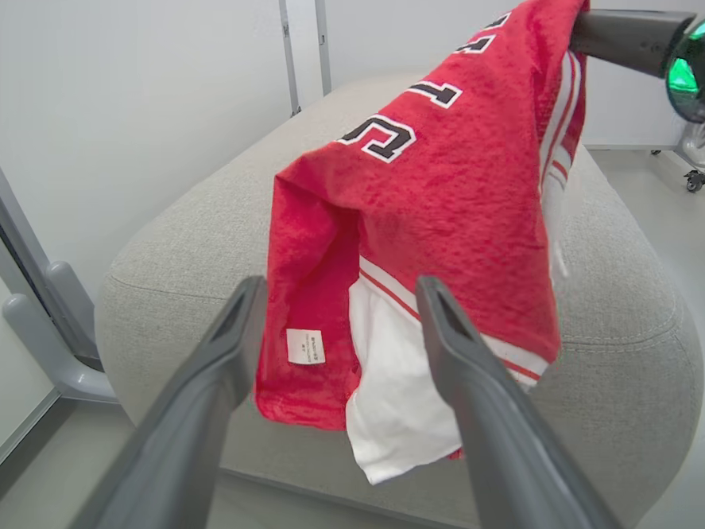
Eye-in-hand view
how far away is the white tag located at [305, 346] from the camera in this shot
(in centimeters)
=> That's 27.0 cm.
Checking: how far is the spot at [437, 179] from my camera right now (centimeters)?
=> Looks like 19.2 cm.
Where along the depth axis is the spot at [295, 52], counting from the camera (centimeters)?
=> The camera is 137.8 cm from the spot at [295, 52].
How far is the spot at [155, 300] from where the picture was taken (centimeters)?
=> 34.8 cm from the camera.
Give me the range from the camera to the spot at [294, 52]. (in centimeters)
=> About 137.6 cm.
